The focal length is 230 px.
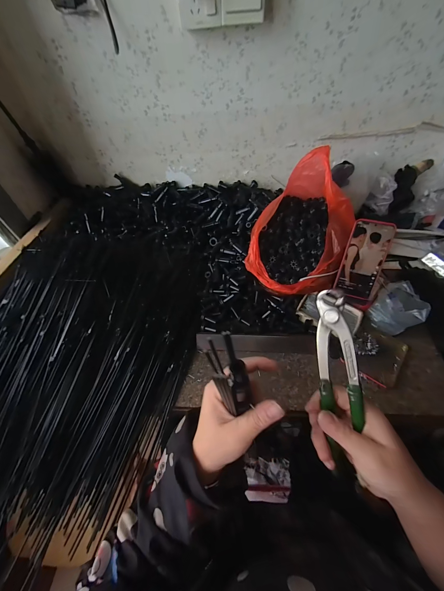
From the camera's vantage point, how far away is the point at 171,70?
57.3 cm

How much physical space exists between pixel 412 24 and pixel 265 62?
12.12 inches

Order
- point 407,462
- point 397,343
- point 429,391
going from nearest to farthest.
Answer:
point 407,462 < point 429,391 < point 397,343

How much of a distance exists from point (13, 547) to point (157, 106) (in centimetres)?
92.3

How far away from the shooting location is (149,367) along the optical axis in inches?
18.76

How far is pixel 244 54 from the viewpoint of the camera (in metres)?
0.542

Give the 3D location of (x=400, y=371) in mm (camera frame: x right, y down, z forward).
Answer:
(358, 153, 464)

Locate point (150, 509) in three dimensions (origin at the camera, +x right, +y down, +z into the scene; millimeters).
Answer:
(-77, 229, 248)

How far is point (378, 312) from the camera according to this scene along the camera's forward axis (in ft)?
1.682

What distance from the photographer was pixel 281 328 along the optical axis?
0.531 meters

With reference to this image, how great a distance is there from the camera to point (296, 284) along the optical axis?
522 mm

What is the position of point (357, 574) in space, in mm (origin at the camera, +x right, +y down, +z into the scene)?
(128, 264, 219)

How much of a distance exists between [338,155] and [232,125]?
325mm

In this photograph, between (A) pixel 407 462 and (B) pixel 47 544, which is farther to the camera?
(B) pixel 47 544

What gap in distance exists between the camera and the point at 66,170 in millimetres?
761

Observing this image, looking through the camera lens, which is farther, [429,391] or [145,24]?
[145,24]

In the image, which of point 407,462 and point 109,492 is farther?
point 109,492

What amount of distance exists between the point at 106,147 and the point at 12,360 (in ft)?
2.100

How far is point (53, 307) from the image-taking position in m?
0.493

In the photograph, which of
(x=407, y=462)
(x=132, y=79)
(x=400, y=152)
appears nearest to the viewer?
(x=407, y=462)

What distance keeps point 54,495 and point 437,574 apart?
0.484 m

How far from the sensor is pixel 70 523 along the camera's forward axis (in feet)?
1.140

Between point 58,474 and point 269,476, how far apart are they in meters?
0.867
